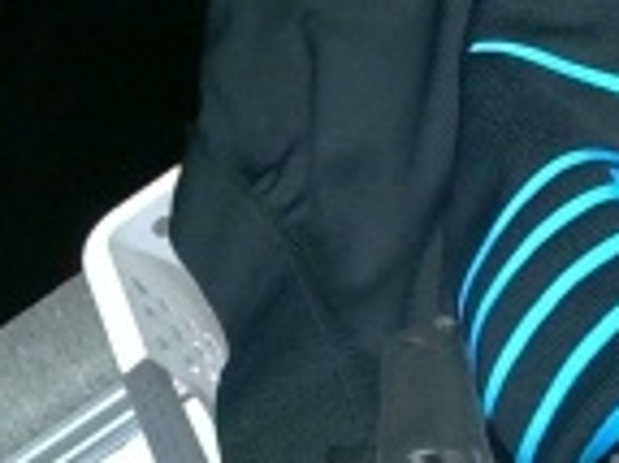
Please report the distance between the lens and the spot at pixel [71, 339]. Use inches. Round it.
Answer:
53
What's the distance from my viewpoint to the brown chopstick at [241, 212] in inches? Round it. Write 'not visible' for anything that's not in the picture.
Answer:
not visible
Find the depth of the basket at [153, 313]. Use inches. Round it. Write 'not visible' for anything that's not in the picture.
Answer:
13
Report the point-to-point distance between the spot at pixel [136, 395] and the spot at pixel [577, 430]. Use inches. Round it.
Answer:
9
